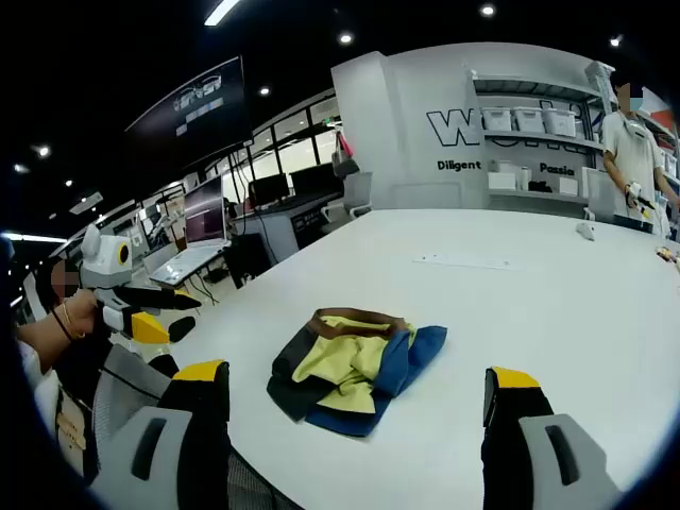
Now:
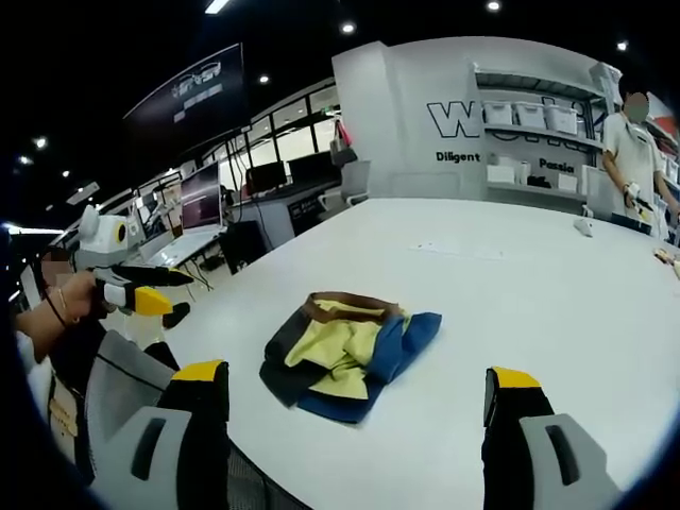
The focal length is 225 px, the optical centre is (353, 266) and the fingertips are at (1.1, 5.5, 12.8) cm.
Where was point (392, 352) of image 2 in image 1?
[399, 366]
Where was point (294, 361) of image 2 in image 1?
[302, 377]
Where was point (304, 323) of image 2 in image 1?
[311, 339]
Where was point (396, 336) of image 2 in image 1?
[403, 350]
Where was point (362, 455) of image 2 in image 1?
[370, 467]
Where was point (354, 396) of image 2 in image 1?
[361, 411]
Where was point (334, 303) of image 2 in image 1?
[340, 319]
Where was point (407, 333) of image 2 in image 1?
[413, 347]
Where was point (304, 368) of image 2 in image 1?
[311, 383]
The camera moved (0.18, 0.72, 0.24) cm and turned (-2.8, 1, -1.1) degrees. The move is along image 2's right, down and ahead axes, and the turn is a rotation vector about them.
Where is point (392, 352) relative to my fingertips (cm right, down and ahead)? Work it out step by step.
In image 1: (399, 366)
Lens distortion: small
Without the rotation = (399, 366) rotated by (2.8, -1, 1.1) degrees = (392, 354)
Parallax in y = 354 − 352 = 2 px, too small to triangulate
Estimated depth ≈ 25.6 cm
Right of the camera ≈ 4.8 cm
Down from the camera ≈ 10.4 cm
From the fingertips = (right, down, depth) − fingertips = (4.8, 10.4, 25.6) − (1.1, 5.5, 12.8) = (3.7, 4.9, 12.8) cm
Between the fingers? no
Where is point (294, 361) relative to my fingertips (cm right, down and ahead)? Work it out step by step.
In image 1: (302, 377)
Lens distortion: too large to triangulate
Estimated depth ≈ 26.6 cm
Right of the camera ≈ -7.6 cm
Down from the camera ≈ 12.3 cm
From the fingertips = (right, down, depth) − fingertips = (-7.6, 12.3, 26.6) − (1.1, 5.5, 12.8) = (-8.7, 6.8, 13.8) cm
Between the fingers? no
